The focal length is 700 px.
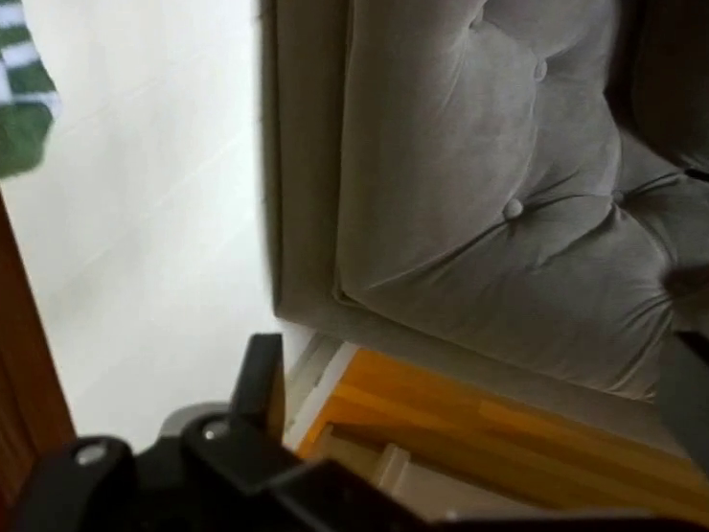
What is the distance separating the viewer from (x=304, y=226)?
0.658 metres

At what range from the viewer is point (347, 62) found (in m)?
0.537

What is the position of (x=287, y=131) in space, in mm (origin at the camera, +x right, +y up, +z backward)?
(-58, 116, -607)

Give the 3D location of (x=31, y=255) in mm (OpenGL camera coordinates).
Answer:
(-185, 6, -398)

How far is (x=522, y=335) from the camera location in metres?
0.591

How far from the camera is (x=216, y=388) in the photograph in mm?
658

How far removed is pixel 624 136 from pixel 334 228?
1.018ft

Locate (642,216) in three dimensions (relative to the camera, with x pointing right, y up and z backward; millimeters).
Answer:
(265, 46, -652)

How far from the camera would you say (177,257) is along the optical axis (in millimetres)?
538

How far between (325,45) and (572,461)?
1338mm

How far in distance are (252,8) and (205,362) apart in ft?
0.989

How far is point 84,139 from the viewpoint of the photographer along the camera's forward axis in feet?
1.350

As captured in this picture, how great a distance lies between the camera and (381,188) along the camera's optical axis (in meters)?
0.570

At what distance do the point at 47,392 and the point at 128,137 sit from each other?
0.191 meters

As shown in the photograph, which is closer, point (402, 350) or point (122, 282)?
point (122, 282)

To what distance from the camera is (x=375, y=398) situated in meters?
1.772

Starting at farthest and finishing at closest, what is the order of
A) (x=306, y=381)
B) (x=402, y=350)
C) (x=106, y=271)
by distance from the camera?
(x=306, y=381), (x=402, y=350), (x=106, y=271)

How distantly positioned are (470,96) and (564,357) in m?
0.226

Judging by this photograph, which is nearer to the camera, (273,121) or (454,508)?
(273,121)

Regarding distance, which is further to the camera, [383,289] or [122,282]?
[383,289]

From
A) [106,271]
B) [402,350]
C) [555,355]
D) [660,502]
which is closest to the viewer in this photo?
[106,271]

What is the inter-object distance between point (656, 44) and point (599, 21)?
0.068 metres

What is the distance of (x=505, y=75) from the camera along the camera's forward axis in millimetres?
570
